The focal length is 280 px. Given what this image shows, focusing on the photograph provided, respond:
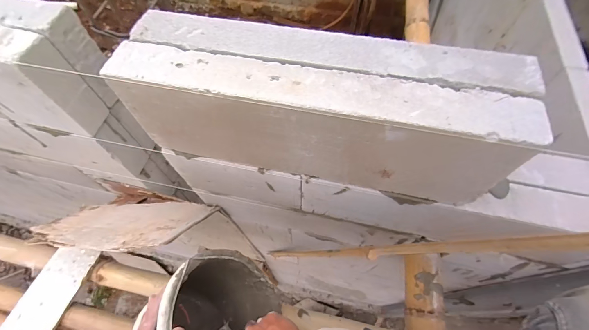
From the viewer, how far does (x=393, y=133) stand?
374 mm

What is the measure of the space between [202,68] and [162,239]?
39.4 centimetres

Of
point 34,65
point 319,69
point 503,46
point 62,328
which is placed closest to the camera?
point 319,69

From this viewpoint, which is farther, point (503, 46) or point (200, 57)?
point (503, 46)

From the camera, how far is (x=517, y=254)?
657mm

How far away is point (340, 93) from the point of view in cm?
37.4

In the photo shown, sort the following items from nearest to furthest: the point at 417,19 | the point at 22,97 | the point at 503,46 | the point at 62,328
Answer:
1. the point at 22,97
2. the point at 62,328
3. the point at 417,19
4. the point at 503,46

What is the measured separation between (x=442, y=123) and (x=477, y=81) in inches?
3.46

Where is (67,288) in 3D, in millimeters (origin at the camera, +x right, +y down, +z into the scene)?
(-568, 310, 700)

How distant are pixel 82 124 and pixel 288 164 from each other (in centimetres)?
43.0

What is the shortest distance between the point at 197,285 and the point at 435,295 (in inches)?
23.33

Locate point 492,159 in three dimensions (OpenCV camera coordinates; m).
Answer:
(0.263, -0.008, 0.378)

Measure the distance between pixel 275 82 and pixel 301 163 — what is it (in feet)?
0.55

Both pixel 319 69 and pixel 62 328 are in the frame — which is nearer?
pixel 319 69

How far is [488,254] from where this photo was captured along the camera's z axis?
676 mm

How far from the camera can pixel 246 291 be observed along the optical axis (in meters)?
0.62

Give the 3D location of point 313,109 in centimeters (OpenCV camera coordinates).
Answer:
(2.5, -7.2, 36.7)

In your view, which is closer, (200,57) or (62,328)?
(200,57)

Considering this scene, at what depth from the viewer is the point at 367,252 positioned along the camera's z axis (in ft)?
2.35

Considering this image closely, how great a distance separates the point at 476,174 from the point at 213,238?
122.2 centimetres

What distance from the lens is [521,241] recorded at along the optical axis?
434 millimetres

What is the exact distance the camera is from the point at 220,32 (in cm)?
43.9

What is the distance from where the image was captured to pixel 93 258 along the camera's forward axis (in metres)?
0.76
